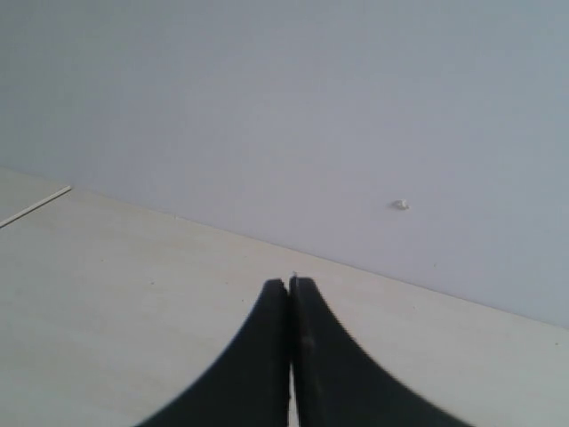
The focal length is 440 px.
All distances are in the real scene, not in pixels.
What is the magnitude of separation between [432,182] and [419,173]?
0.023m

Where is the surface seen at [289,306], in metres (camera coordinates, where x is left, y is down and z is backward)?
(-0.001, 0.025, -0.098)

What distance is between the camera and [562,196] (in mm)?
569

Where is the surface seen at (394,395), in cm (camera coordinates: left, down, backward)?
(-1.7, 3.0, -6.5)

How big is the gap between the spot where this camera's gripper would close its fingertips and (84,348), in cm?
35.8

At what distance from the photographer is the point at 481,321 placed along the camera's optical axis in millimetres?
644

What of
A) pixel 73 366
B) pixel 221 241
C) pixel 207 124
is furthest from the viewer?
pixel 221 241

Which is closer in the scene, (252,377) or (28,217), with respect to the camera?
(252,377)

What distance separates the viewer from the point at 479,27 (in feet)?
1.618

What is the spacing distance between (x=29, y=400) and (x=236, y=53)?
16.55 inches

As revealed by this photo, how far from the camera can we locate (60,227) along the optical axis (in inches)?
23.36

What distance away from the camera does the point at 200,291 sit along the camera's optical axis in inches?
21.09

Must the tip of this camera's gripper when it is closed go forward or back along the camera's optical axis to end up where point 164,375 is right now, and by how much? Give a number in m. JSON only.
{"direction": "forward", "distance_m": 0.281}

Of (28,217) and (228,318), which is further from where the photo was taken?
(28,217)

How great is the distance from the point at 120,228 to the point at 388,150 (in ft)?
1.285

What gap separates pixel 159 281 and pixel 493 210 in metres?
0.446

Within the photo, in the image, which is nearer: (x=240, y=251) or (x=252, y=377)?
(x=252, y=377)

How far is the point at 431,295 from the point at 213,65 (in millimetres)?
467

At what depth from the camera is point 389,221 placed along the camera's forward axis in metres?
0.629

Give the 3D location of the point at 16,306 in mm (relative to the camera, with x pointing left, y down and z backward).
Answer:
(261, 111, -434)

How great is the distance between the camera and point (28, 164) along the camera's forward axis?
2.270 feet

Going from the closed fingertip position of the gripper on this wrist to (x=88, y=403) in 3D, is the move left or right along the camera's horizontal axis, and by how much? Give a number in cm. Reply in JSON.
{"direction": "left", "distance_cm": 15.7}

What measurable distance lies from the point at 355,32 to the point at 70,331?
0.442 m

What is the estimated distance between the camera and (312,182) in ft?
2.037

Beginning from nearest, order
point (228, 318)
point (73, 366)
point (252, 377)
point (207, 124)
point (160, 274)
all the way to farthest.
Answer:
point (252, 377)
point (73, 366)
point (228, 318)
point (160, 274)
point (207, 124)

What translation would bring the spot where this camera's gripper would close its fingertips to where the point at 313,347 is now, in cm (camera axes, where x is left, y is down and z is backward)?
(-0.4, -0.3, 3.8)

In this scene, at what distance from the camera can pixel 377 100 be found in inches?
21.65
